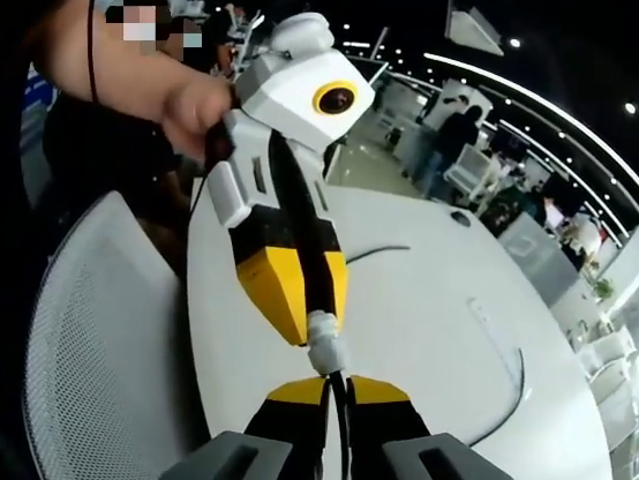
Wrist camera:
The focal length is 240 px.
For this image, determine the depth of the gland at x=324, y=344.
4.2 inches
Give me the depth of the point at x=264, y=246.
4.2 inches
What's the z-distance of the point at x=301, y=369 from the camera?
11.2 inches
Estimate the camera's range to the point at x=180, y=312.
11.9 inches
